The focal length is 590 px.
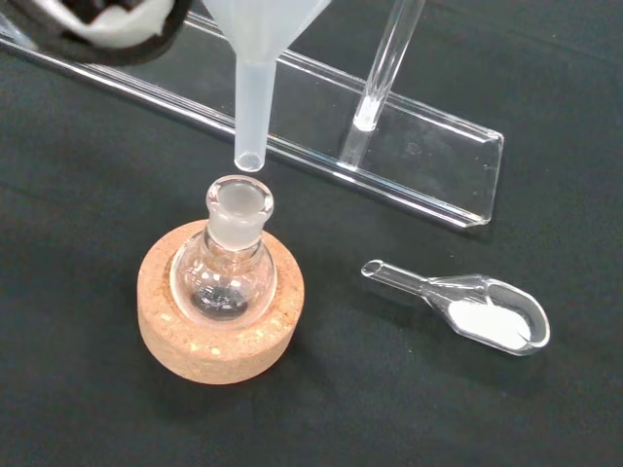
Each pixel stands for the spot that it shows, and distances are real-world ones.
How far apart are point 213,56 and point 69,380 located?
25.1cm

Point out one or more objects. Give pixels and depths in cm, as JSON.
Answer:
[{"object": "small round-bottom flask", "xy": [233, 262], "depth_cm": 25.5}]

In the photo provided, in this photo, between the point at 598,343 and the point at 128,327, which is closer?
the point at 128,327

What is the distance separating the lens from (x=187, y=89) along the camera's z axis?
1.303ft

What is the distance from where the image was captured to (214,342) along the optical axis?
0.26 meters

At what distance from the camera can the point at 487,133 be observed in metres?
0.44

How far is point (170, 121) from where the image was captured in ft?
1.24

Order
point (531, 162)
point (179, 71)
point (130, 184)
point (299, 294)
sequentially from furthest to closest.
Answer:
point (531, 162) → point (179, 71) → point (130, 184) → point (299, 294)

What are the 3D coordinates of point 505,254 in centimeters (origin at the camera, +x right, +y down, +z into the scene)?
(12.0, 1.3, 37.6)

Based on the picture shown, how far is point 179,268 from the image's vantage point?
272 millimetres

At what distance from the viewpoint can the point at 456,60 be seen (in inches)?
19.62

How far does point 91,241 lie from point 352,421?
6.36 inches

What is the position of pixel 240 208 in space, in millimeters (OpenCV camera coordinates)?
(-29, -10, 232)

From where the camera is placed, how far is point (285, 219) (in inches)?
13.86

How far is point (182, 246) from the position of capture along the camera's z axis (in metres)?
0.27

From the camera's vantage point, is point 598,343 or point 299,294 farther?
point 598,343

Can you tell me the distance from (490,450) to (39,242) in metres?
0.25

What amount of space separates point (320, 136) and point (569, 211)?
0.593 feet
